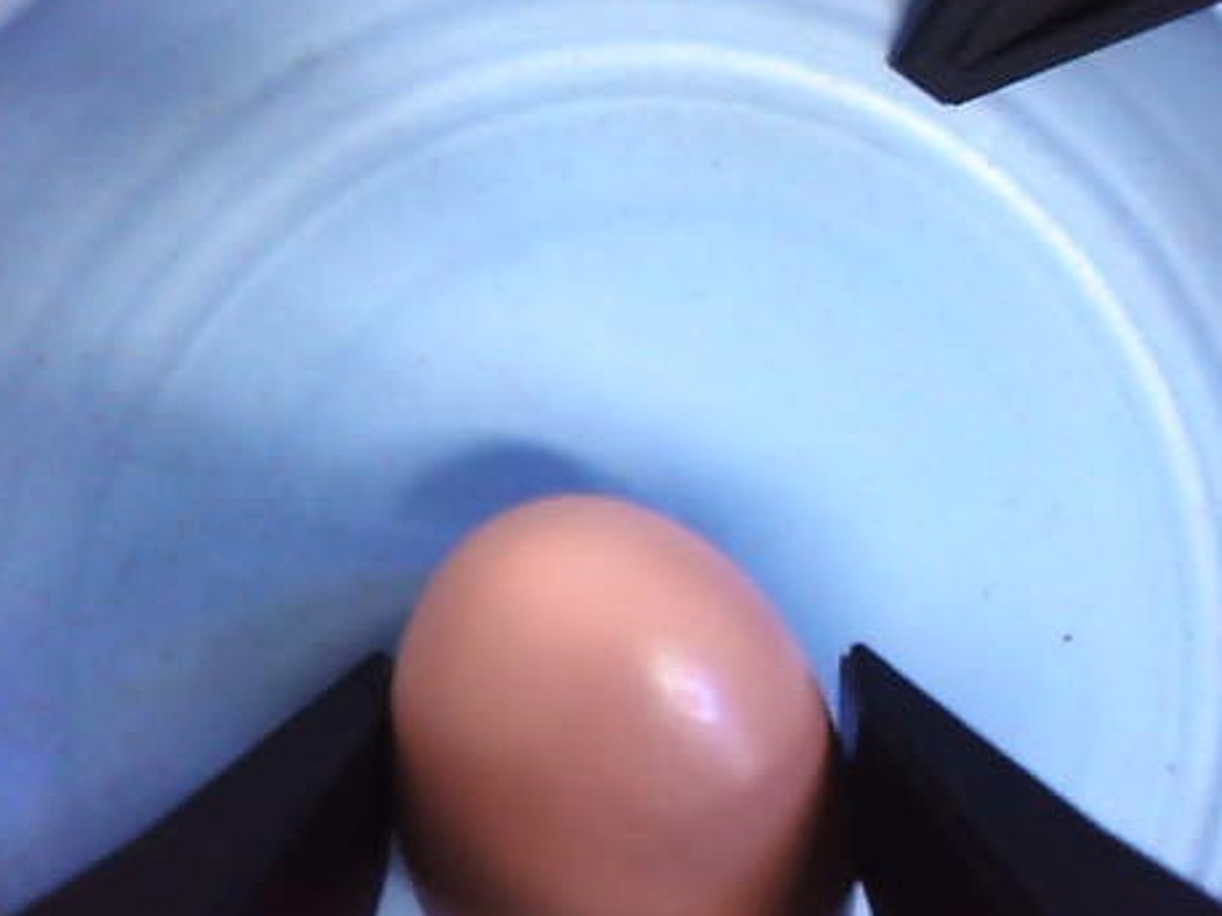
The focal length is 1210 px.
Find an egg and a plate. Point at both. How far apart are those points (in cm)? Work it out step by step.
Egg: pixel (613, 736), depth ≈ 10.2 cm
Plate: pixel (448, 153), depth ≈ 14.5 cm
Gap across the image ≈ 6.1 cm
Depth gap = 14.5 − 10.2 = 4.3 cm
Total distance = √(gap across the image² + depth gap²) = √(6.1² + 4.3²) = 7.5 cm
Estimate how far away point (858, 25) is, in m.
0.144
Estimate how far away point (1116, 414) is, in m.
0.158
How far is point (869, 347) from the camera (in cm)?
16.1
